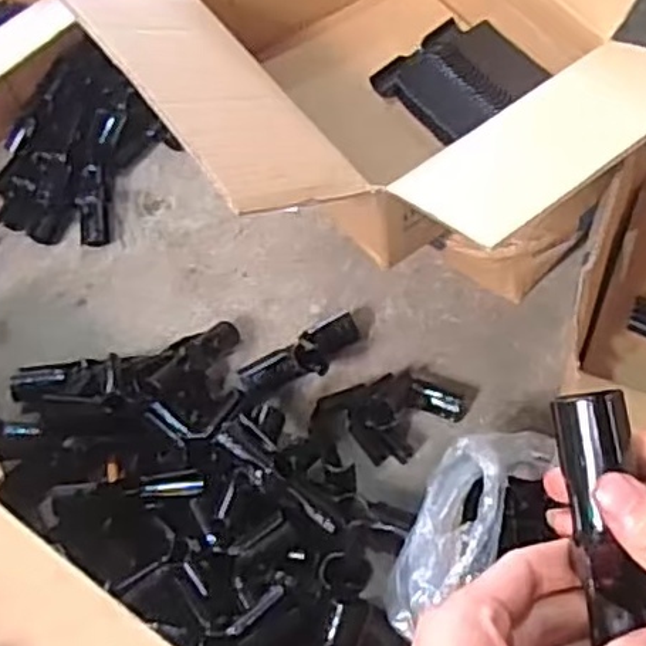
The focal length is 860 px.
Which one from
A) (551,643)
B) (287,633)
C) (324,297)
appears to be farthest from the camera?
(324,297)

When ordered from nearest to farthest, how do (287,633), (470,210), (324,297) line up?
(470,210) < (287,633) < (324,297)

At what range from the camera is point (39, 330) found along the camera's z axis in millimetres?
984

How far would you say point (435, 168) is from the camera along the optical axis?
70.0 cm

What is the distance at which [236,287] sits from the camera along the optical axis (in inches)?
38.66

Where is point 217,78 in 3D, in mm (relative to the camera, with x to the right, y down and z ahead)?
(-87, -206, 725)

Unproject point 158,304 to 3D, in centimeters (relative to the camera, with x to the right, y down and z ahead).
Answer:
(-17.9, -2.3, 97.9)

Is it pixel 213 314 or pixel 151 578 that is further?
pixel 213 314

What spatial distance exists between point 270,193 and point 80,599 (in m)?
0.321

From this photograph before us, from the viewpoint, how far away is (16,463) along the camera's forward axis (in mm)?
869

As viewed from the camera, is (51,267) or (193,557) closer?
(193,557)

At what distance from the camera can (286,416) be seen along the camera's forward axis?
89.0 centimetres

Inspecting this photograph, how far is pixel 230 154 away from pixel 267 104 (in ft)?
0.256

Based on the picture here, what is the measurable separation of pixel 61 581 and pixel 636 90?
0.583 m

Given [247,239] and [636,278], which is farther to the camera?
[247,239]

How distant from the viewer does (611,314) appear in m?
0.855

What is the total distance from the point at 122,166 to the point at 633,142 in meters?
0.646

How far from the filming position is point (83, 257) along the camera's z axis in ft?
3.350

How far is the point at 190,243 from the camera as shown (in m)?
1.024

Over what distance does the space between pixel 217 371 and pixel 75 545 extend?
21.0cm

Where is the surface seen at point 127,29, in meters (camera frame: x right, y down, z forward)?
(-0.163, -0.248, 0.731)

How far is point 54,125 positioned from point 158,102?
45.7 centimetres

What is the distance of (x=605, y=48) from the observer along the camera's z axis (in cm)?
74.9
